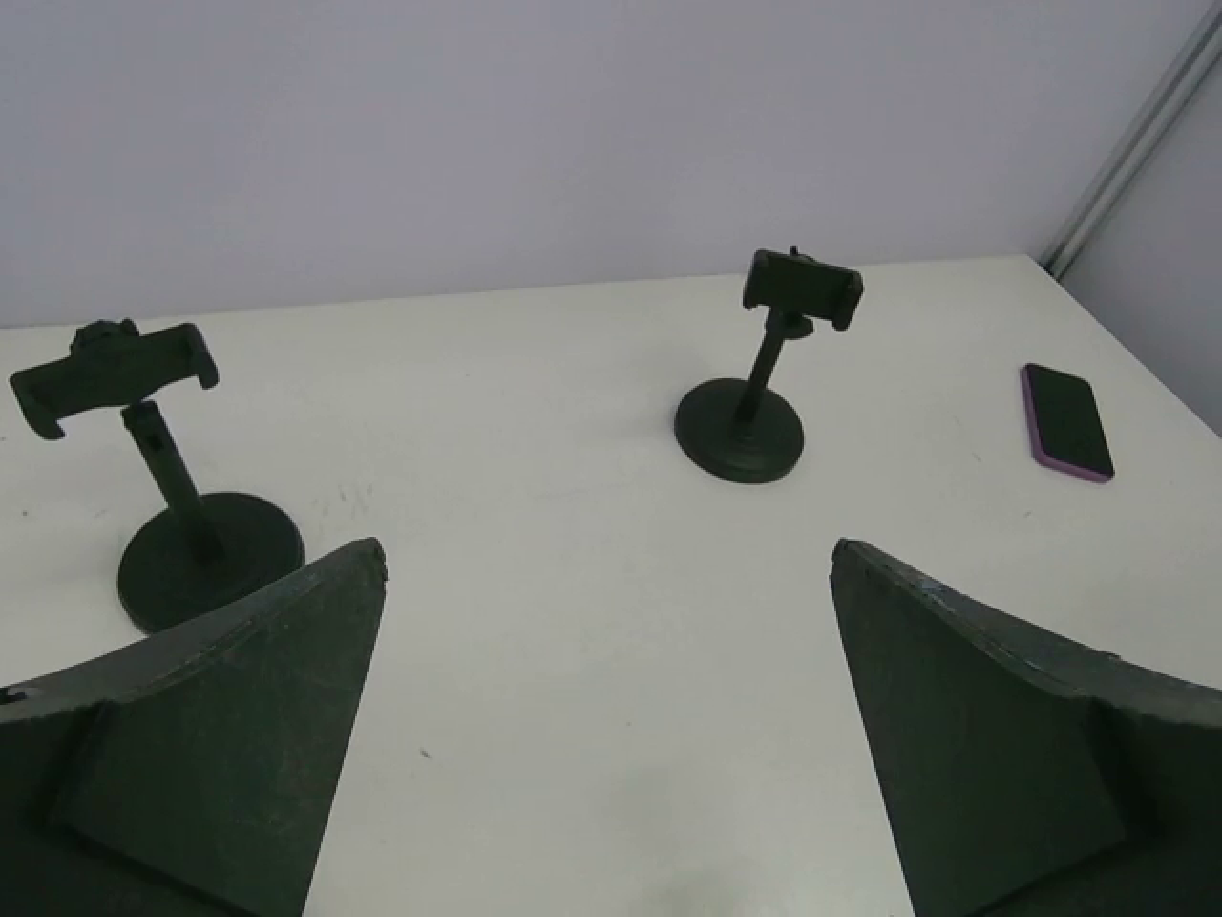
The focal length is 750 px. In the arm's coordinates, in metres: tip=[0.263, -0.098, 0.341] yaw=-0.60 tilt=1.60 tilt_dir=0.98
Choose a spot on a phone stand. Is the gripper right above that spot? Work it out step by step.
Phone stand: at (210, 549)
Going straight down, the gripper lands at: (526, 906)
Error right in the image ≈ -0.217 m
Error up in the image ≈ 0.187 m
Image right, in the arm's axes = (cos(yaw), sin(yaw)) = (cos(-0.60), sin(-0.60)) = (0.825, -0.565)
Image up, in the arm's axes = (-sin(yaw), cos(yaw)) = (0.565, 0.825)
Move = error right × image right + error up × image up = -0.217 × (0.825, -0.565) + 0.187 × (0.565, 0.825) = (-0.073, 0.277) m
Target = tip + move = (0.263, -0.098) + (-0.073, 0.277) = (0.190, 0.179) m
Length of the move = √((-0.073)² + 0.277²) = 0.286 m
Lined up (within 0.02 m)? 0.286 ≥ 0.02, so no
